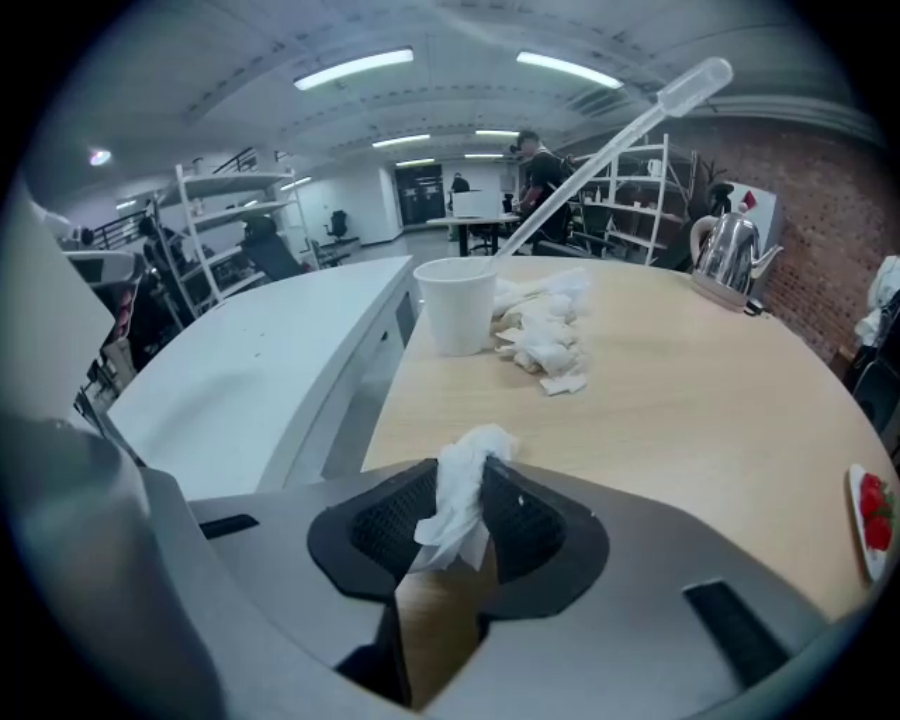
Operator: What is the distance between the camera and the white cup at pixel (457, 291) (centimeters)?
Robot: 14.6 cm, roughly.
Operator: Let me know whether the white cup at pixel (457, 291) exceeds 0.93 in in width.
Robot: Yep
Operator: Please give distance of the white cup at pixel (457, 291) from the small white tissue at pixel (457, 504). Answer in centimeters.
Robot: About 13.1 cm.
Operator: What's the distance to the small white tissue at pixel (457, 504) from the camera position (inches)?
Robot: About 3.7 in from the camera.
